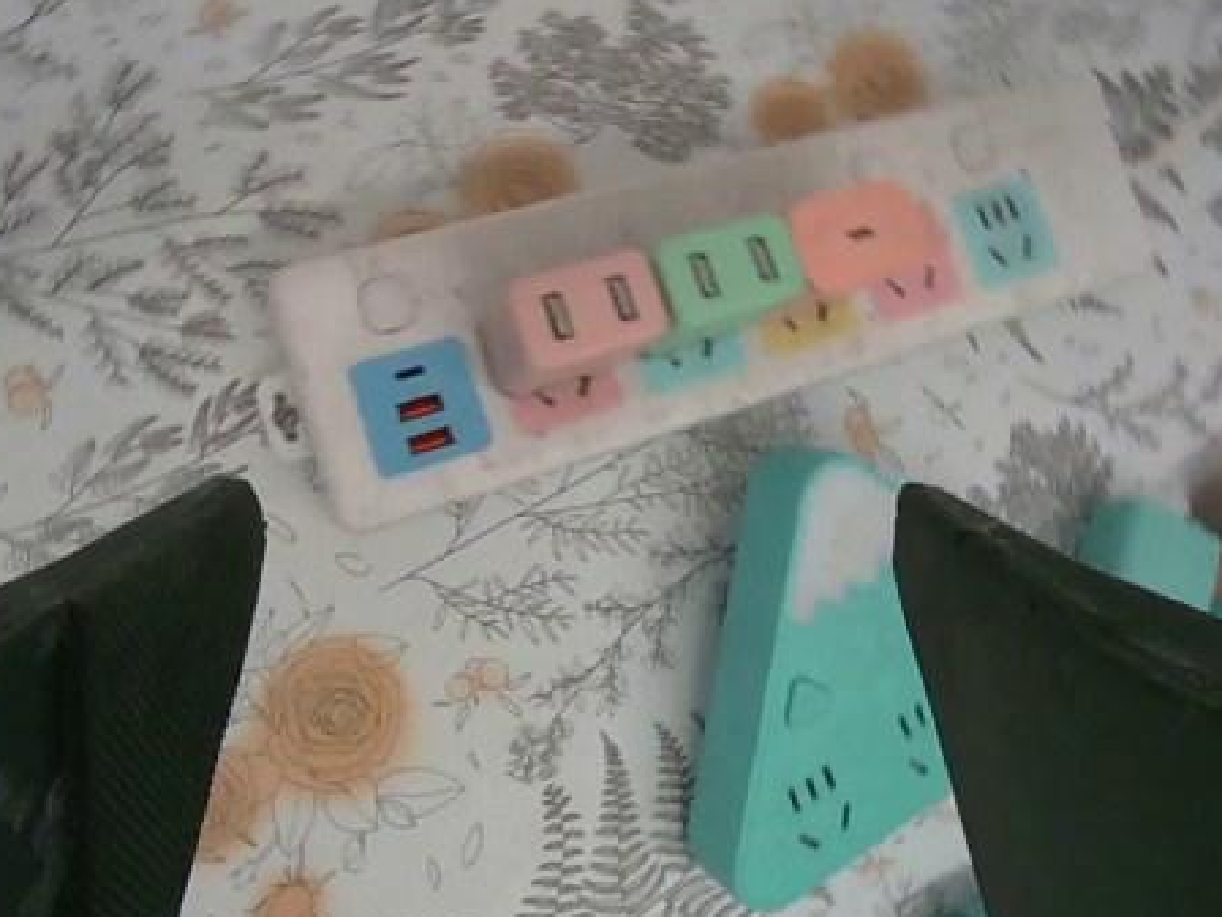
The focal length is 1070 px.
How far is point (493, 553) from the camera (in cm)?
33.4
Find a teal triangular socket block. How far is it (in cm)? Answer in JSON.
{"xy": [820, 689], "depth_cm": 31.1}
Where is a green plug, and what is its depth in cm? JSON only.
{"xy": [722, 276], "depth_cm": 28.5}
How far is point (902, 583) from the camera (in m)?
0.14
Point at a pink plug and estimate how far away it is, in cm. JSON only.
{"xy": [575, 317], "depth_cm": 27.2}
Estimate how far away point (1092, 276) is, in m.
0.37
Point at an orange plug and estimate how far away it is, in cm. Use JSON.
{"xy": [869, 235], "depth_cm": 30.2}
